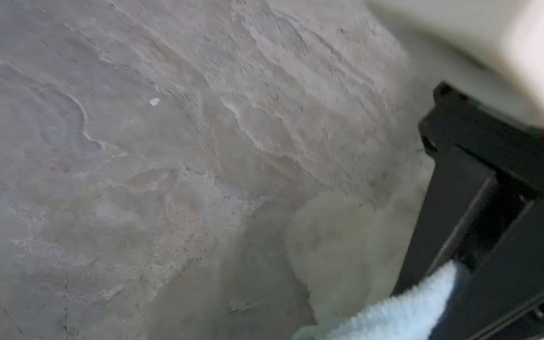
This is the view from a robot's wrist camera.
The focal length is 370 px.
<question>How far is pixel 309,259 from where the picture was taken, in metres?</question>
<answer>0.269</answer>
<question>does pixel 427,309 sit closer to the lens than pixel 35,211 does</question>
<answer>yes</answer>
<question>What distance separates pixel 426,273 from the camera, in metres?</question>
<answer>0.106</answer>
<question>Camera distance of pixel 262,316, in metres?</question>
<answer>0.258</answer>
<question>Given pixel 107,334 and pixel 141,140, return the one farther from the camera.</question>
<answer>pixel 141,140</answer>
